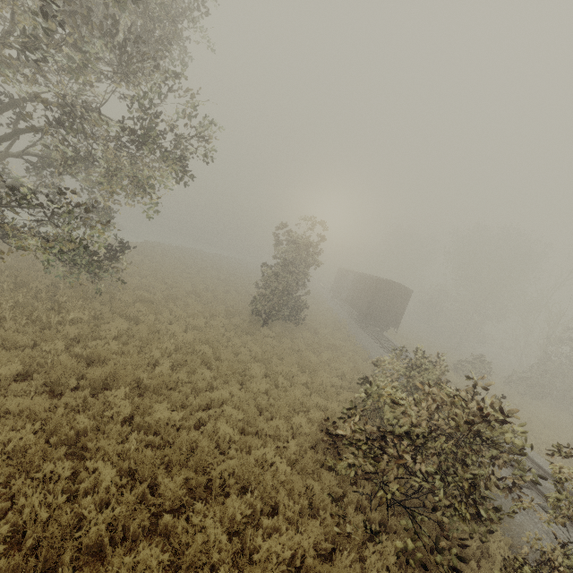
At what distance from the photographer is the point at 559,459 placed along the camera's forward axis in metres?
12.9

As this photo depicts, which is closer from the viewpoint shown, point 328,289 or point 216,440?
point 216,440

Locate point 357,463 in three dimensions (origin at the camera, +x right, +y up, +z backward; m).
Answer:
(1.35, -3.36, -5.45)

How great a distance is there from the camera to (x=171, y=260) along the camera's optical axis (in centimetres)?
2988

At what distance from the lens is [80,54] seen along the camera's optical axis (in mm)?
6477

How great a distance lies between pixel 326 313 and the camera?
30.2 meters

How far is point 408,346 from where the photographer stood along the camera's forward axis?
86.4 feet

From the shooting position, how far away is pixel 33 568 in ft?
12.1

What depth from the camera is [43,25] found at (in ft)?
16.1

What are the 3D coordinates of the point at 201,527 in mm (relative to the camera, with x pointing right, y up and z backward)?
(-1475, -4208, -4996)

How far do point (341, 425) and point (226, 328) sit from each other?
8.21m

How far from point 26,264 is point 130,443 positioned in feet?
40.4

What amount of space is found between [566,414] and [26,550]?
98.5 feet

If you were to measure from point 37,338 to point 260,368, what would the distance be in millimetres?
6993

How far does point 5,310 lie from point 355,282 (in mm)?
27518

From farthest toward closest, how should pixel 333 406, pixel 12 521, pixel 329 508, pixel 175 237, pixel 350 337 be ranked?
1. pixel 175 237
2. pixel 350 337
3. pixel 333 406
4. pixel 329 508
5. pixel 12 521

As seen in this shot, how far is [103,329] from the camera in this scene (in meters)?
10.2

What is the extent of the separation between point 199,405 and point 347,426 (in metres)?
4.21

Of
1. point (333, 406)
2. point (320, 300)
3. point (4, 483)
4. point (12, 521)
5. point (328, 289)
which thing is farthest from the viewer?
point (328, 289)

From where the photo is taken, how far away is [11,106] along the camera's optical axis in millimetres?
8180

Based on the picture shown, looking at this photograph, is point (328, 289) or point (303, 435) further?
point (328, 289)

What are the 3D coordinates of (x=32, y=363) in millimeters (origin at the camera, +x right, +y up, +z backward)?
(-6610, -1993, -7461)

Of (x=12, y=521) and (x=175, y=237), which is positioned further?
(x=175, y=237)
